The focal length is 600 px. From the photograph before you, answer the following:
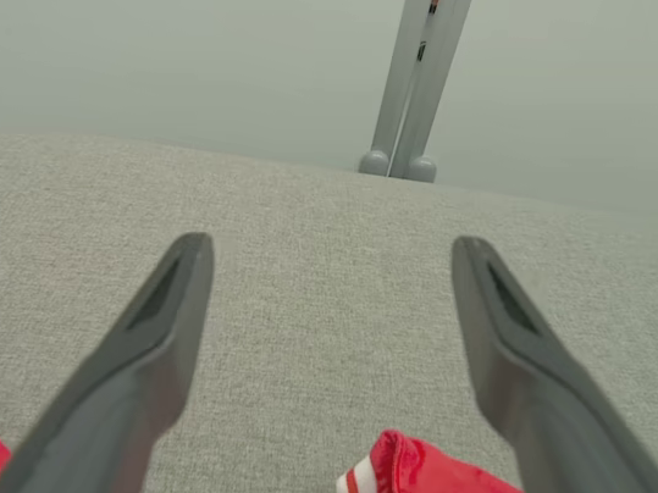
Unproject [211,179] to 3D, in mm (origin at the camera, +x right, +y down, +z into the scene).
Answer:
(-85, -49, 431)

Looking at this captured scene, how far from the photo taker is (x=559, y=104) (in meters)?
0.794

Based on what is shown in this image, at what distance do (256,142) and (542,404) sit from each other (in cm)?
75.3

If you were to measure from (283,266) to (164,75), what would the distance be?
1.588ft

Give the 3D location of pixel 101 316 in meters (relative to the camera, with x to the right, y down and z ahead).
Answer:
(-0.114, 0.035, 0.297)

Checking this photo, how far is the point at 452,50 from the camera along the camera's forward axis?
746 millimetres

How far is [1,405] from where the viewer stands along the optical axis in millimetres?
248

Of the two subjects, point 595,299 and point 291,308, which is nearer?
point 291,308

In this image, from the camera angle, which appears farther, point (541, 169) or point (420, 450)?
point (541, 169)

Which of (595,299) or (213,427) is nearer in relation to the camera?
(213,427)

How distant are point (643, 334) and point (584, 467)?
335 mm

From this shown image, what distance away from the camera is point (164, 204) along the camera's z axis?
1.270 feet

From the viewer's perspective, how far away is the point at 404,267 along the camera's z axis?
0.373 metres

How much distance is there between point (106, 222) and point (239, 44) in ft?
1.419

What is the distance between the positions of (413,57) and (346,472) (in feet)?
1.991

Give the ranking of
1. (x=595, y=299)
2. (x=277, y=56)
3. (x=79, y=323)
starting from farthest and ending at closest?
(x=277, y=56) > (x=595, y=299) > (x=79, y=323)

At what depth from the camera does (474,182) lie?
0.859m

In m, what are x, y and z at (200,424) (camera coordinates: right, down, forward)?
(-0.055, 0.076, 0.257)

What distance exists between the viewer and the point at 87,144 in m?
0.456

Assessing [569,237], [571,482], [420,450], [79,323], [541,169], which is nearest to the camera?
[571,482]

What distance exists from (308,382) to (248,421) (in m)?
0.036

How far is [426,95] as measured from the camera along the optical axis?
2.559 feet

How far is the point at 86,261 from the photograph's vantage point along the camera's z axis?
32.7 cm
